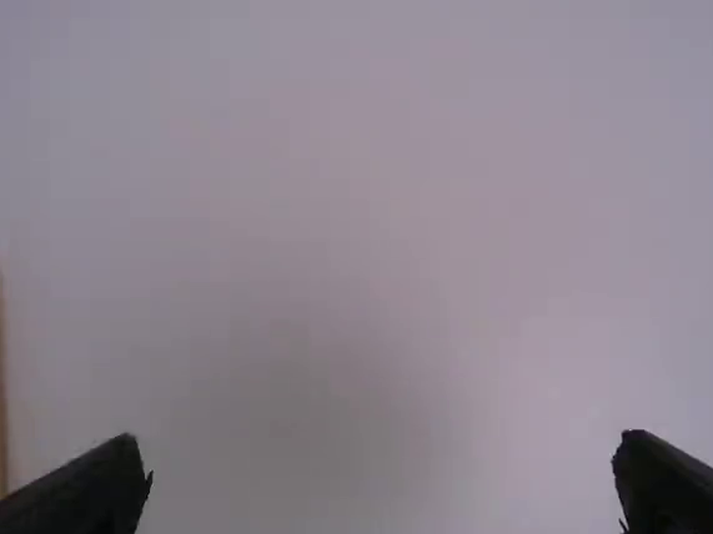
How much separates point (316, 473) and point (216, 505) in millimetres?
48

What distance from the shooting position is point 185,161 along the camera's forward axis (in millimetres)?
259

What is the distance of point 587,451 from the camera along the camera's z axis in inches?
8.53

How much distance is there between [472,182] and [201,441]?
0.182 m

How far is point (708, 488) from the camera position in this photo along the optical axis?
0.066 meters

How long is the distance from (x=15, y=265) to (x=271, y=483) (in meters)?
0.169

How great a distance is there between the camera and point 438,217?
0.244 metres

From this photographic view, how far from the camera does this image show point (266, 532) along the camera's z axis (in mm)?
219

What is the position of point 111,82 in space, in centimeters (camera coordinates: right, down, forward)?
(-13.2, -9.9, 27.1)

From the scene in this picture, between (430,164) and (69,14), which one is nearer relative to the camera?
(430,164)

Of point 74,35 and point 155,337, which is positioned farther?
point 74,35

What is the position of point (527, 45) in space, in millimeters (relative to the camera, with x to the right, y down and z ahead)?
(92, -120, 261)

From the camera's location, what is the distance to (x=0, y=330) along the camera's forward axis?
0.246 metres

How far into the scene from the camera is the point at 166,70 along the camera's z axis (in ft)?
0.889

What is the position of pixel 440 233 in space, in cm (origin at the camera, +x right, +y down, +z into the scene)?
(4.2, -1.6, 24.2)

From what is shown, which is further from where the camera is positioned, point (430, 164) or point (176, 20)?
point (176, 20)

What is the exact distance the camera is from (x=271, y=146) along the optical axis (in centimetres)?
25.8

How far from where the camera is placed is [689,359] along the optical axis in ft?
0.728

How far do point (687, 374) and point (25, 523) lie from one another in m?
0.255

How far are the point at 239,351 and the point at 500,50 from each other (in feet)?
0.683

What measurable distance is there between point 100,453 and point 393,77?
0.231m
